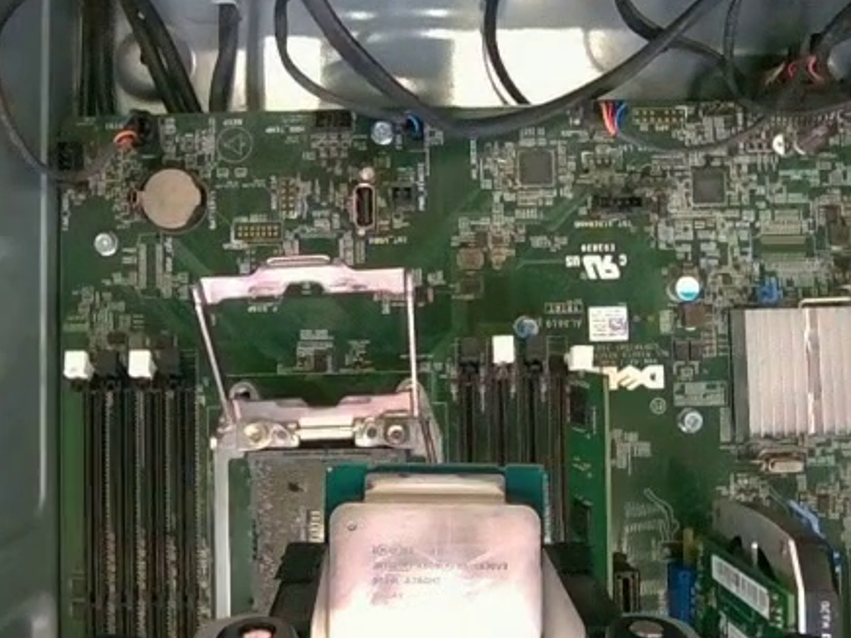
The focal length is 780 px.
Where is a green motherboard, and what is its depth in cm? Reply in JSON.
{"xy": [574, 246], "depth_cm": 26.0}
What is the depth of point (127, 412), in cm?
25.5
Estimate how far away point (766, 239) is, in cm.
25.9
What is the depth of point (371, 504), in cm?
15.8
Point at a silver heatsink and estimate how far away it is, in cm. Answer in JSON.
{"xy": [809, 365], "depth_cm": 24.7}
